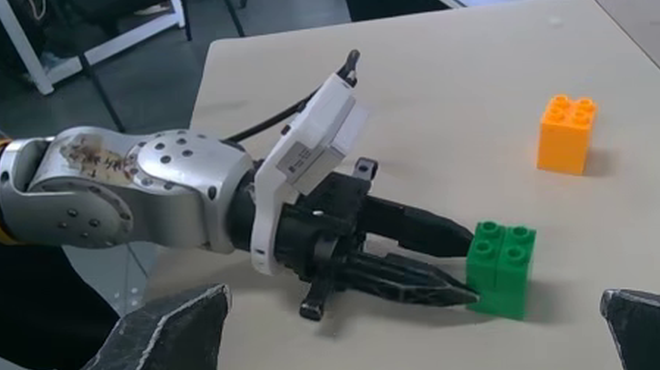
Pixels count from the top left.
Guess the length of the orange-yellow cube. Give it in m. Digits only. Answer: 0.050
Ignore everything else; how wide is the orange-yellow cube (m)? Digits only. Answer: 0.031
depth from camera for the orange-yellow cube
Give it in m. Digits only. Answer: 0.380
